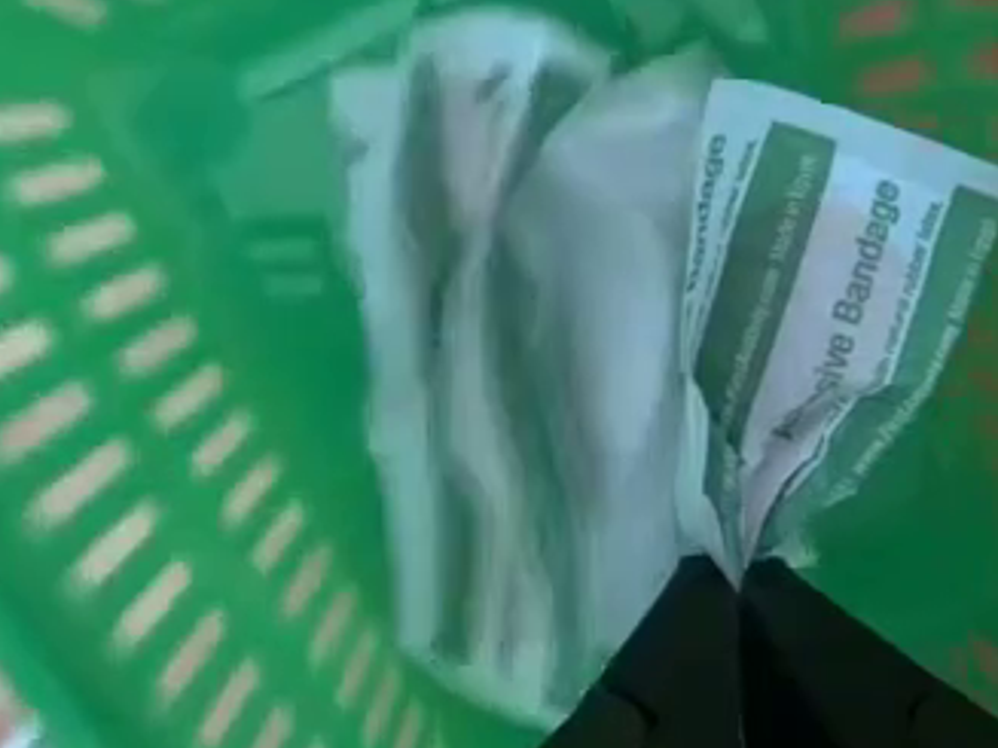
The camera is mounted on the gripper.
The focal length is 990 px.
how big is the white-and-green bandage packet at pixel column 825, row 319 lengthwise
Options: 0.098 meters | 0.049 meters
0.049 meters

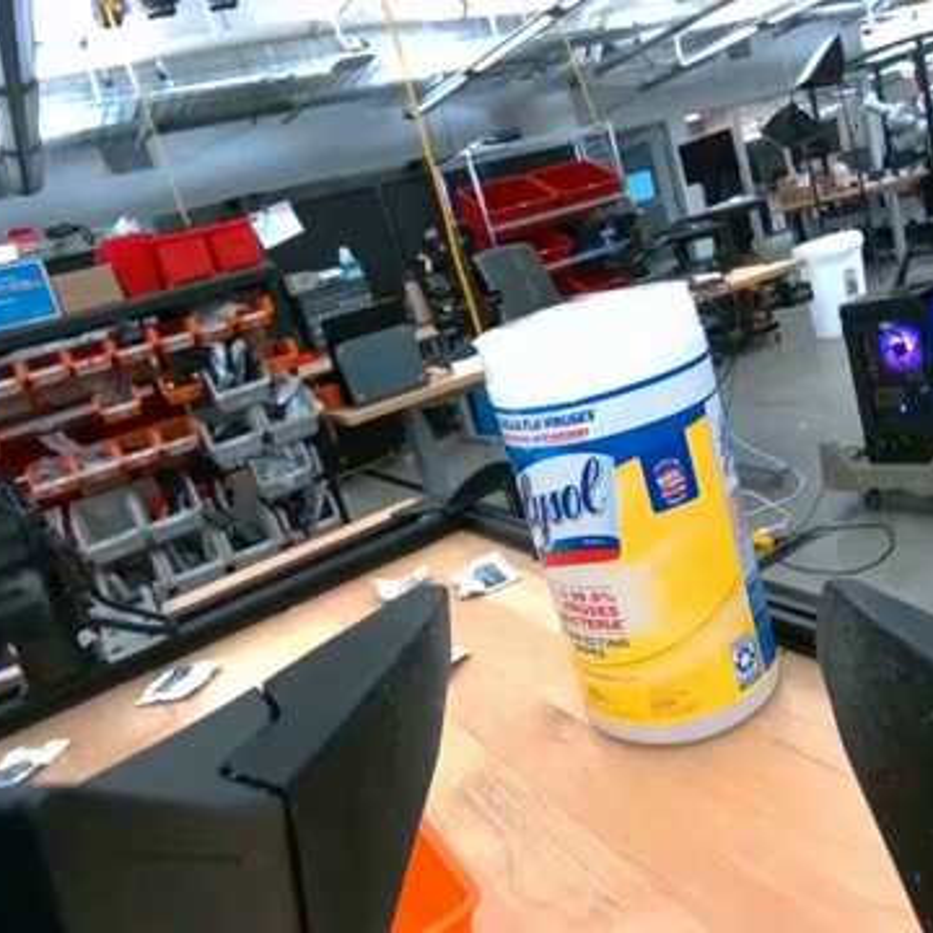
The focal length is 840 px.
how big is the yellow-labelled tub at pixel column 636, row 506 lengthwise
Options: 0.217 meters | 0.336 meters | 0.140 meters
0.217 meters

